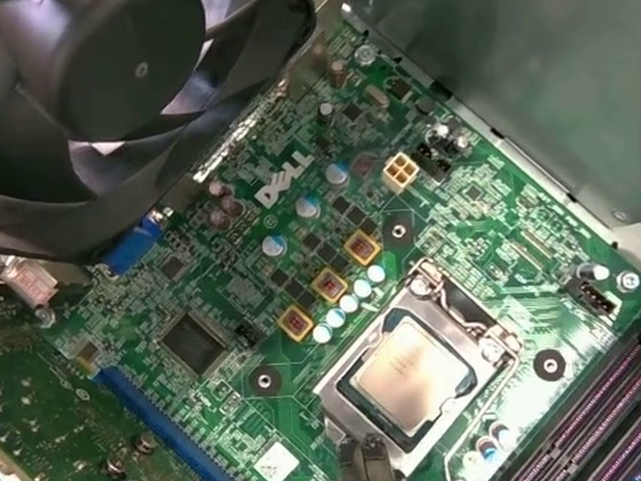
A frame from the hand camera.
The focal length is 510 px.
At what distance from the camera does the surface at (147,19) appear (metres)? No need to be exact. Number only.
0.09
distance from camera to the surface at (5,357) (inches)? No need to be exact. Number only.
6
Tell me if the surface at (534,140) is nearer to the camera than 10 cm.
No.
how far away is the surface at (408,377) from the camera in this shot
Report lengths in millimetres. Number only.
181
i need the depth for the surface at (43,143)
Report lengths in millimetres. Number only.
108
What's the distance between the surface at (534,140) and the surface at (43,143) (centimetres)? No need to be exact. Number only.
16
